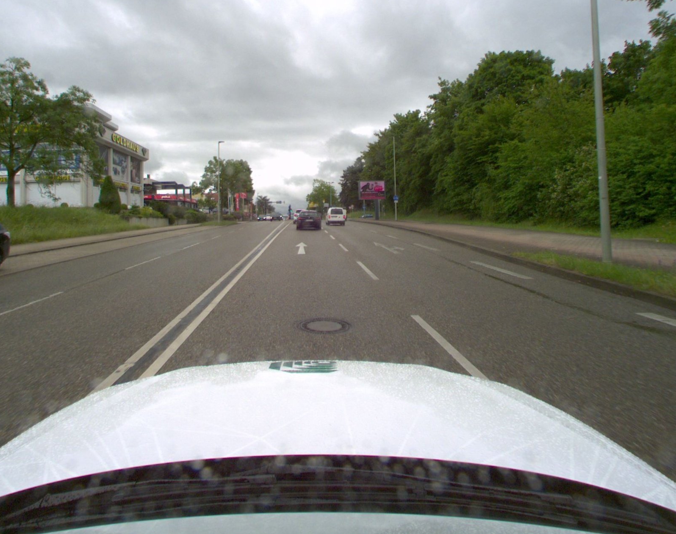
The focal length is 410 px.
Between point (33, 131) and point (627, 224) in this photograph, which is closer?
point (627, 224)

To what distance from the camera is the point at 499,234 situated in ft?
66.4

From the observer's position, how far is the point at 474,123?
33.6 m

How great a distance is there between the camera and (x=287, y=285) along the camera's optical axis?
8.38 m

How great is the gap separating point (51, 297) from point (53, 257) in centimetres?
866

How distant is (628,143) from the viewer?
19.3m

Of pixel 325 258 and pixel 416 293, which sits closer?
pixel 416 293

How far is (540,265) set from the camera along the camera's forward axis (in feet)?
36.4

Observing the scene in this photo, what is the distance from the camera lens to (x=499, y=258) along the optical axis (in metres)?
13.0

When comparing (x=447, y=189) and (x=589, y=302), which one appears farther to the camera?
(x=447, y=189)

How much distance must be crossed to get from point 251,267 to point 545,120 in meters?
21.4

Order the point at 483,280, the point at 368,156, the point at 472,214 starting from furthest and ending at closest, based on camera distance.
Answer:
the point at 368,156 → the point at 472,214 → the point at 483,280

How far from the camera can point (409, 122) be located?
56.8 metres

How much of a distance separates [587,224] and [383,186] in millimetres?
39853

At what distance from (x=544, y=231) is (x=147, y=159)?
51.1m

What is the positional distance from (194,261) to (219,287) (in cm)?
477

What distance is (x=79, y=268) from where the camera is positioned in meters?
11.5

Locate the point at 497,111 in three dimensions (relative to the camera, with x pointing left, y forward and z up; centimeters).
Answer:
(-1234, 3224, 1211)

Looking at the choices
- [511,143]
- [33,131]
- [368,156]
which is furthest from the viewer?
[368,156]

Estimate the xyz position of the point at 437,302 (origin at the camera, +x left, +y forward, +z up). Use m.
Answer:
(-1.57, 7.05, -0.54)

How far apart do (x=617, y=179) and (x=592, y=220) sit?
2.61m

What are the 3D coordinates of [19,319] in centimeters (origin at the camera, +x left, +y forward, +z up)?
(492, 605, -80)

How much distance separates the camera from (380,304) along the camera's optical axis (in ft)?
22.2
